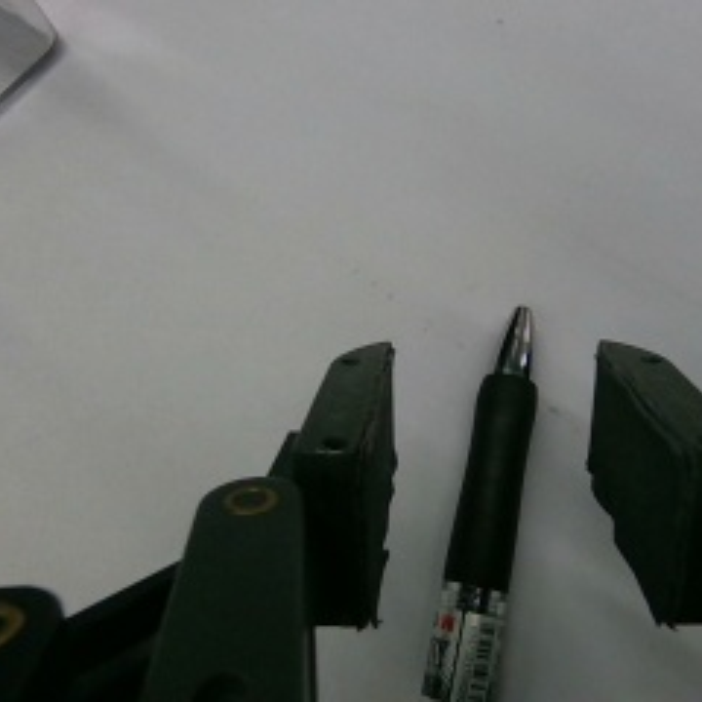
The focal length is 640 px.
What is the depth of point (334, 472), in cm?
7.1
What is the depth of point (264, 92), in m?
0.16
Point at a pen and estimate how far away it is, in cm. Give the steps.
Pixel: (466, 647)
Opposite edges: (459, 500), (519, 511)
Size in pixels = sqrt((519 - 459)**2 + (511 - 500)**2) = 61 px
Actual size ~ 1.1 cm
Depth = focal length * actual size / size in pixels = 640 * 1.1 / 61 = 11.5 cm
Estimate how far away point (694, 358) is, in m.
0.13
